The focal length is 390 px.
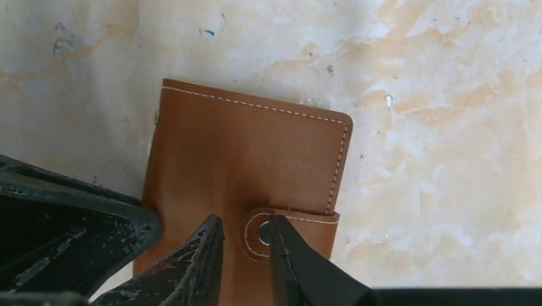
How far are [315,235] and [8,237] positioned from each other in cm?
11.5

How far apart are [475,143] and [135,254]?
0.520 feet

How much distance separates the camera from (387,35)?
0.174m

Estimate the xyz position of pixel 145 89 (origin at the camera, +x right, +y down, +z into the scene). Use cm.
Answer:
(-5.2, -2.6, 16.2)

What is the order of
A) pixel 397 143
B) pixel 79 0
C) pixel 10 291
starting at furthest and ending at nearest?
pixel 397 143 > pixel 79 0 > pixel 10 291

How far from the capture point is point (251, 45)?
0.544 feet

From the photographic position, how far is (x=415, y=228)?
7.37 inches

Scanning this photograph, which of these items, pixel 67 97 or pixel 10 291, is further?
pixel 67 97

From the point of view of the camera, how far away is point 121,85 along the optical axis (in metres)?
0.160

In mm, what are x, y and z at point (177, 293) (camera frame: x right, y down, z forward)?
(-18, 27, 74)

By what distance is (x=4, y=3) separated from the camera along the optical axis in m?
0.150

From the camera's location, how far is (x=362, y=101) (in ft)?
0.577

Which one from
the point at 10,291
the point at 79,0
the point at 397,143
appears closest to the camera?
the point at 10,291

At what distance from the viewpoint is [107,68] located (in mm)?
158

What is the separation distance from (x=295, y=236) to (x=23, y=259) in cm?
7.8

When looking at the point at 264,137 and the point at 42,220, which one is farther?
the point at 264,137

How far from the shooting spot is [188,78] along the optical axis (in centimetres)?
16.4

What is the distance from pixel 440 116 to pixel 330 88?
2.13 inches

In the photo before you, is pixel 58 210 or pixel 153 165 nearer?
pixel 58 210

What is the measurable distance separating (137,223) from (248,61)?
3.14 inches

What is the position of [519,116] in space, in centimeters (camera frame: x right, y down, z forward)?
(11.8, -1.7, 18.8)

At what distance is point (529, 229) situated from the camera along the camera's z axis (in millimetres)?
196

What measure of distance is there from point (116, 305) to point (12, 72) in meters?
0.130
